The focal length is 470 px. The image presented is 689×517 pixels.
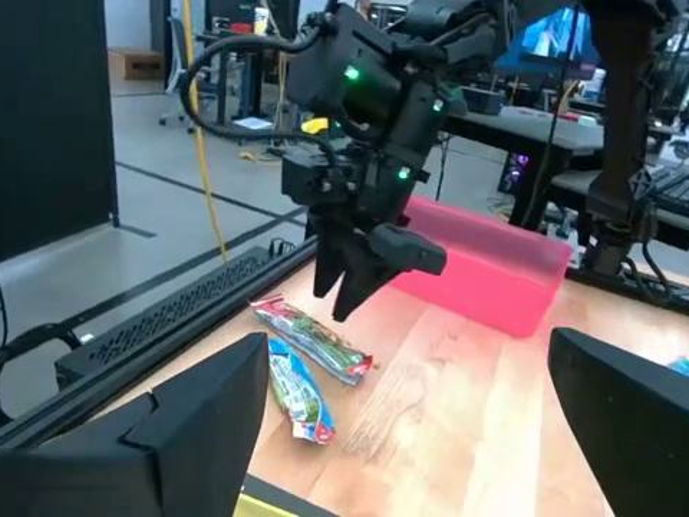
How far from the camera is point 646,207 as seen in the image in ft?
2.010

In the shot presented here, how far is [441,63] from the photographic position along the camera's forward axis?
336 millimetres

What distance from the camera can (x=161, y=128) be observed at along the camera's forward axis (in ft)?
15.348

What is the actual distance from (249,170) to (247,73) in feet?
5.407

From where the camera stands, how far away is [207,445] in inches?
2.95

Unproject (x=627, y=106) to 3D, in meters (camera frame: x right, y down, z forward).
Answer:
(0.332, -0.178, 0.528)

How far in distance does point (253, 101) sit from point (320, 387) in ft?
16.683

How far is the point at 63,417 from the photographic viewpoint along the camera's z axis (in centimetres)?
31.5

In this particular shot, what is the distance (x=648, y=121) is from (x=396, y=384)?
0.439 meters

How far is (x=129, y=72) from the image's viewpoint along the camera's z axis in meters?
5.645

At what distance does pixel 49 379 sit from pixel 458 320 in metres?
1.420

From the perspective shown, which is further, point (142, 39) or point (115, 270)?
point (142, 39)

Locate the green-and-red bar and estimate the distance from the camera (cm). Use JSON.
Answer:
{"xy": [317, 341], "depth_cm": 42.3}

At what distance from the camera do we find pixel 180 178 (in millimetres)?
3446

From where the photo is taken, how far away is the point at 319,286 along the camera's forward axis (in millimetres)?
434

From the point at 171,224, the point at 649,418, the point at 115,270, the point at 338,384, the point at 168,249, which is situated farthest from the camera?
the point at 171,224

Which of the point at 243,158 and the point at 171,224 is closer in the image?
the point at 171,224

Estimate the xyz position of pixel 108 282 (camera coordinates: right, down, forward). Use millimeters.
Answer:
(-1044, 105, 2093)
